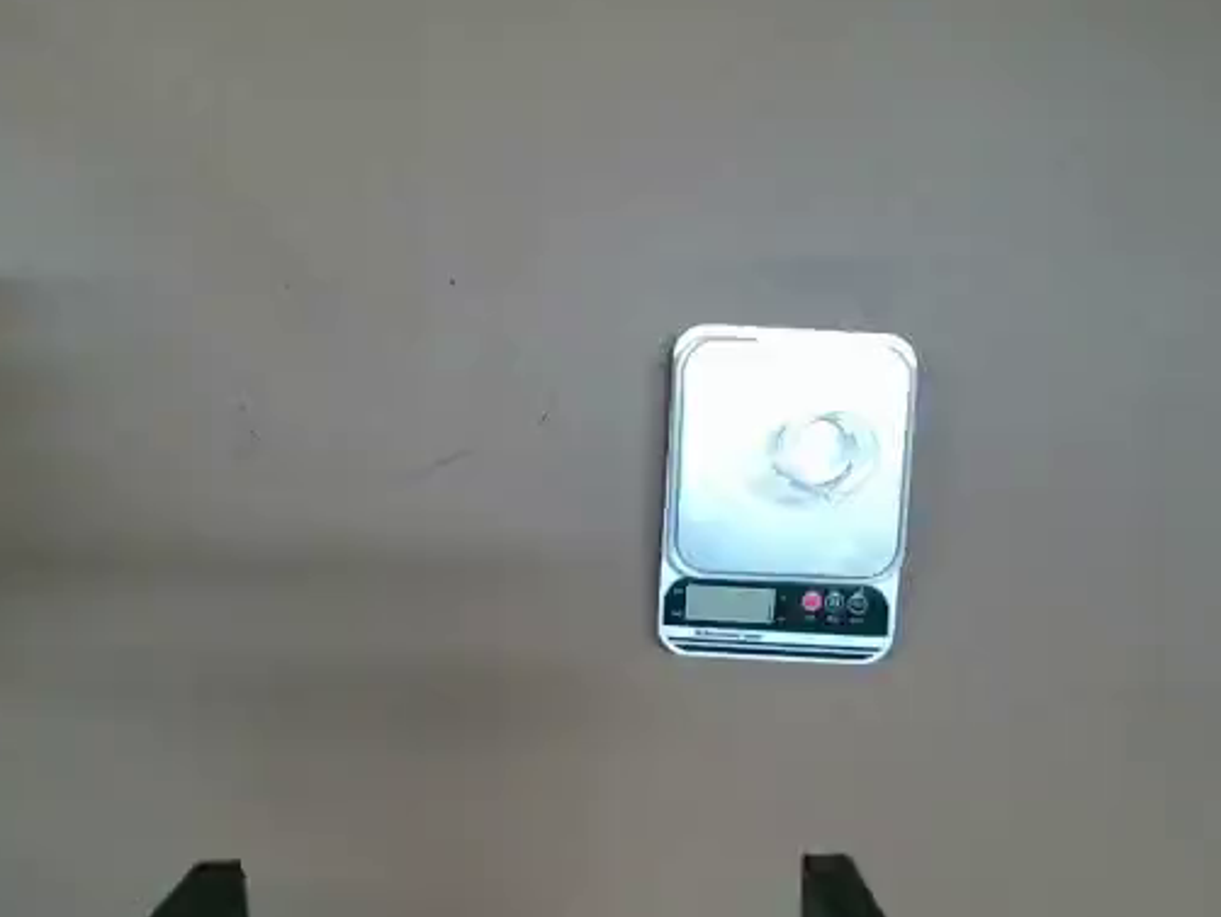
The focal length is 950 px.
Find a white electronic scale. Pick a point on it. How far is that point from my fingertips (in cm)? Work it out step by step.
Where the fingertips would meet: pixel (532, 862), depth ≈ 15.6 cm
White electronic scale: pixel (738, 494), depth ≈ 56.9 cm
Ahead = object depth - fingertip depth = 56.9 - 15.6 = 41.3 cm
Right of the fingertips ≈ 10.1 cm
Down from the fingertips ≈ -7.7 cm
Straight-line distance = √(ahead² + right² + down²) = √(41.3² + 10.1² + (-7.7)²) = 43.2 cm
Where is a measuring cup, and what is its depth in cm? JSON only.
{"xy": [825, 453], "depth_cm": 56.4}
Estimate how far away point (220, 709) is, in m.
0.62
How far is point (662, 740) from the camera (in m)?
0.61
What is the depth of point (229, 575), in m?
0.61
